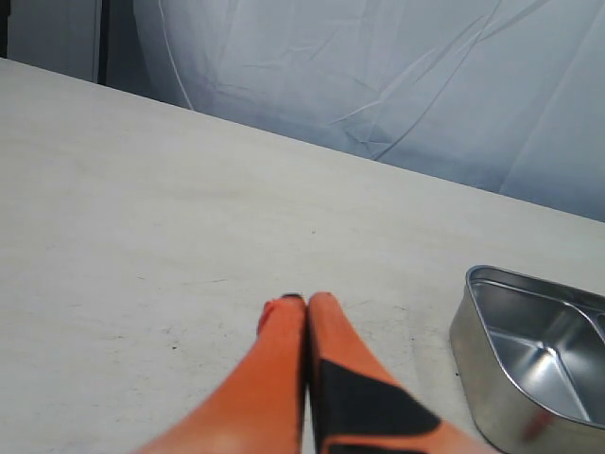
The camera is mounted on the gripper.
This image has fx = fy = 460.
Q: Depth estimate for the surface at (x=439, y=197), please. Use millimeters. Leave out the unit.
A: 661
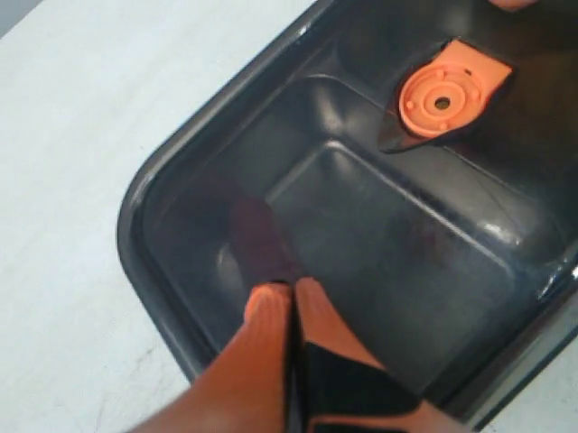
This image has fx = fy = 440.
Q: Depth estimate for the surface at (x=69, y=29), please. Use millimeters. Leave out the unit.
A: 374
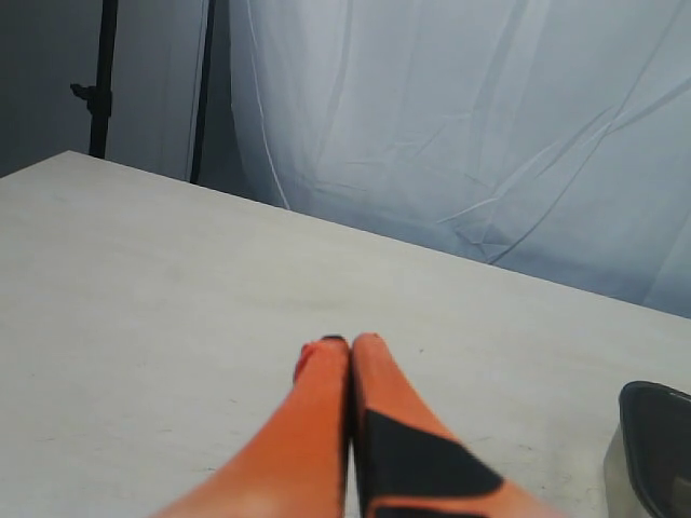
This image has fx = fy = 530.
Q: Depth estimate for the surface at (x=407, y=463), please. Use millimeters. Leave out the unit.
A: 70
